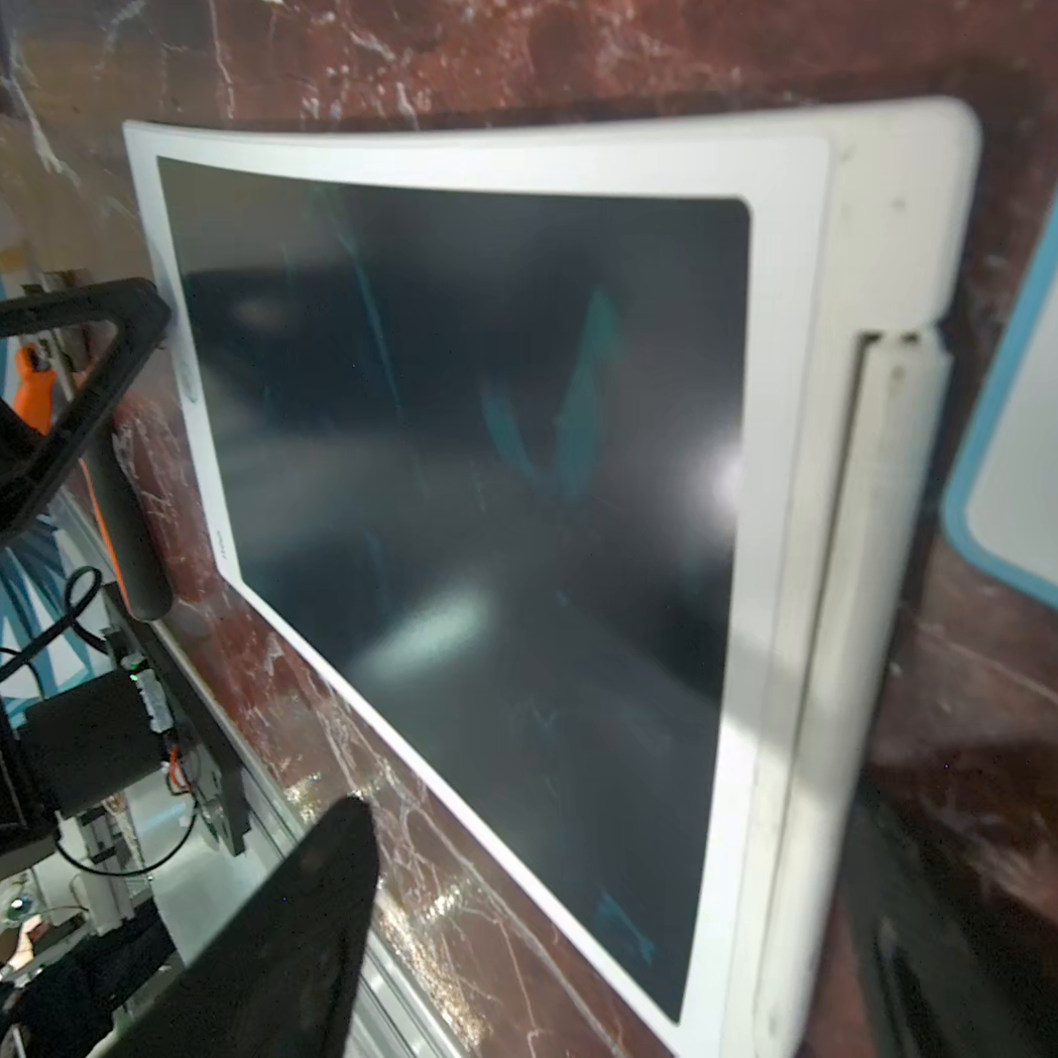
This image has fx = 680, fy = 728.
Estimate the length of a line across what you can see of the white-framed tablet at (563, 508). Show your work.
True span ~ 15.9 cm
Opposite edges: (551, 128), (577, 948)
Span in the image = sqrt((577 - 551)**2 + (948 - 128)**2) = 820 px
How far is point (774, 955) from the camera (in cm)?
11.0
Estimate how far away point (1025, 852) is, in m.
0.081
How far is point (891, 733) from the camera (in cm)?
9.0
